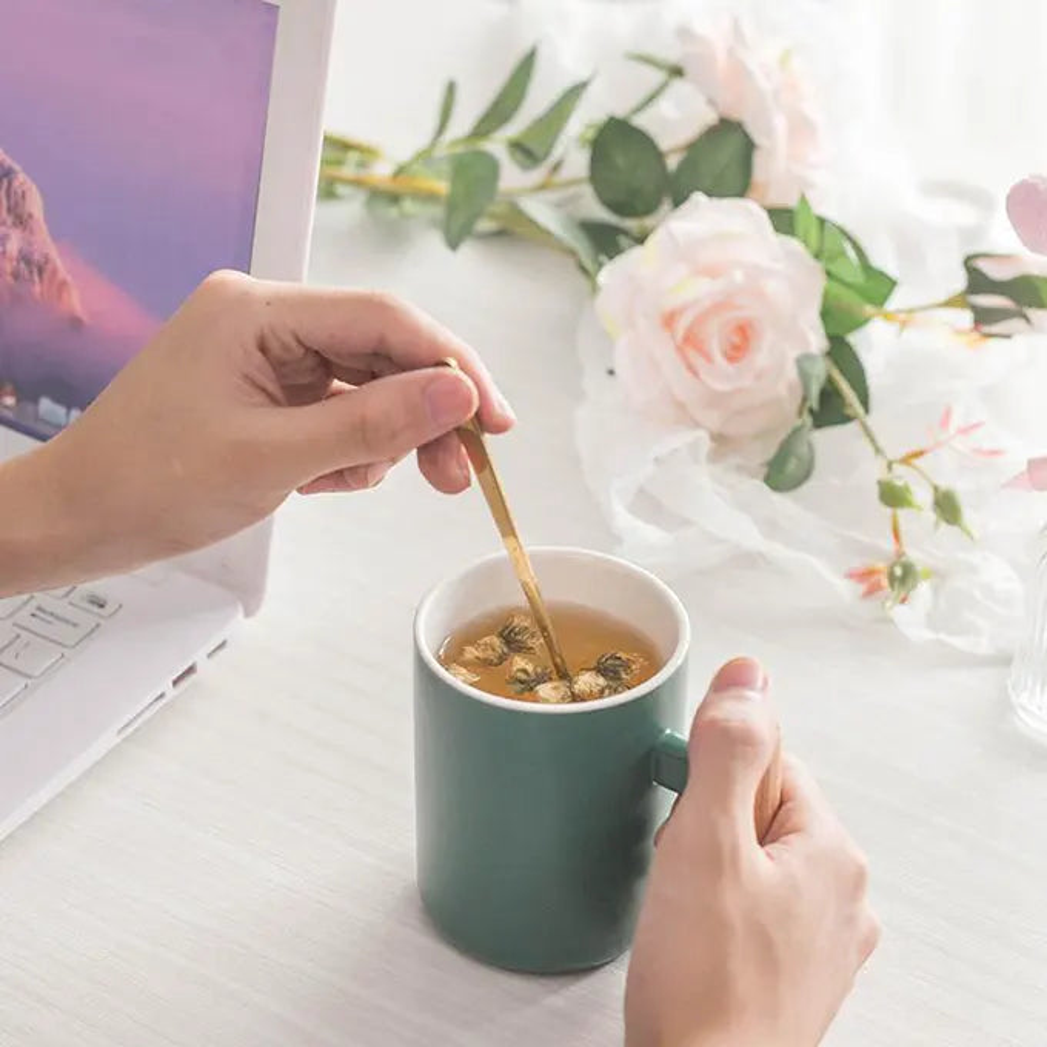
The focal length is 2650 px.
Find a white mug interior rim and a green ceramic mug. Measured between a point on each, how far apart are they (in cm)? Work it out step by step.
White mug interior rim: at (572, 705), depth ≈ 76.0 cm
Green ceramic mug: at (544, 776), depth ≈ 76.9 cm
Offset in the image plane ≈ 2.3 cm
Depth offset = 76.9 - 76.0 = 0.9 cm
Total distance = √(offset in the image plane² + depth offset²) = √(2.3² + 0.9²) = 2.5 cm
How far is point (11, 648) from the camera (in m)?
0.902
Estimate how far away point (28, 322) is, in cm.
95.8
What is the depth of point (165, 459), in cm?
82.4
